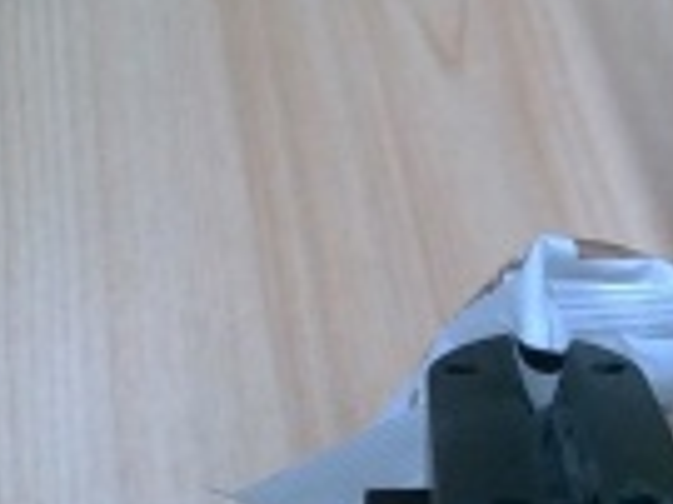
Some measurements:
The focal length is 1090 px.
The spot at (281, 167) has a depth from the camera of 198 mm.
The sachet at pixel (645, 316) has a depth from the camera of 119 mm.
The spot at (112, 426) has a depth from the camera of 170 mm.
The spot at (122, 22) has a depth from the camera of 220 mm.
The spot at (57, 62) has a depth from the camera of 214 mm.
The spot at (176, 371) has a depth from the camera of 175 mm.
